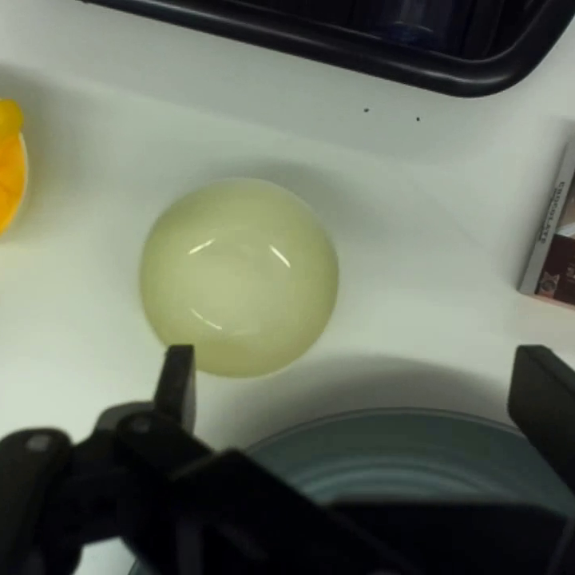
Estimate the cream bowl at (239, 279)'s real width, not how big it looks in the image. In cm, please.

9.4 cm

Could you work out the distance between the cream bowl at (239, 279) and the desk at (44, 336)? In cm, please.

9.9 cm

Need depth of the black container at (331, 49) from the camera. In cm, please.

23.6 cm

